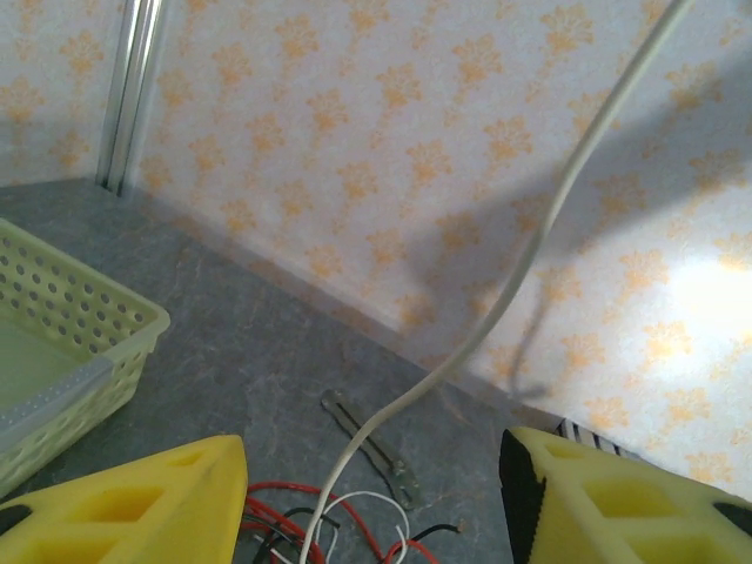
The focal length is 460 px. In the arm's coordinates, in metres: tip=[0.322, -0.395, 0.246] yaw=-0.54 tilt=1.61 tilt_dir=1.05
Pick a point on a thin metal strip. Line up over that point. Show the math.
Thin metal strip: at (371, 448)
Spot straight below the gripper: below the image
Gap right in the image ≈ 0.089 m
Gap up in the image ≈ 0.252 m
Image right, in the arm's axes = (cos(yaw), sin(yaw)) = (cos(-0.54), sin(-0.54)) = (0.858, -0.514)
Image up, in the arm's axes = (-sin(yaw), cos(yaw)) = (0.514, 0.858)
Move = gap right × image right + gap up × image up = 0.089 × (0.858, -0.514) + 0.252 × (0.514, 0.858) = (0.206, 0.170) m
New position = tip + move = (0.322, -0.395) + (0.206, 0.170) = (0.528, -0.225) m
Distance to move = √(0.206² + 0.170²) = 0.267 m
Already lined up (within 0.02 m)? 0.267 ≥ 0.02, so no
